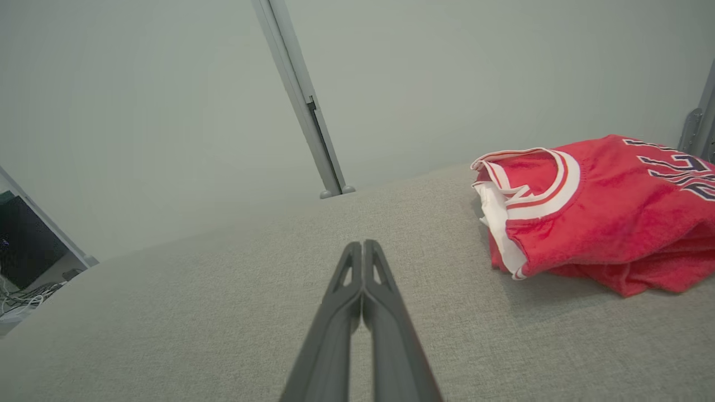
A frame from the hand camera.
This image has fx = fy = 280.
**The spot at (140, 87) is how far from the camera?
[a] 253 cm
[b] 71 cm
[c] 134 cm
[d] 37 cm**
[b] 71 cm

**Now find how far the spot at (627, 165) is from the spot at (283, 158).
[a] 126 cm
[b] 215 cm
[c] 74 cm
[d] 43 cm**
[c] 74 cm

**If I'm looking through this camera, how far away is the spot at (627, 165)?
[a] 12 cm
[b] 23 cm
[c] 45 cm
[d] 6 cm**
[b] 23 cm

**Say the depth of the spot at (660, 156).
[a] 24 cm
[b] 34 cm**
[a] 24 cm

**How far does the camera sit from the spot at (513, 131)?
[a] 72 cm
[b] 149 cm**
[a] 72 cm

**What's the camera's distance to the spot at (460, 359)?
[a] 12 cm
[b] 7 cm
[c] 20 cm
[d] 4 cm**
[c] 20 cm

**Does the spot at (314, 238) appear closer to the camera than the spot at (283, 158) in this picture?
[a] Yes
[b] No**
[a] Yes

**Judging from the image, how far is the spot at (460, 359) from the spot at (513, 131)?
[a] 15 cm
[b] 71 cm
[c] 156 cm
[d] 32 cm**
[b] 71 cm

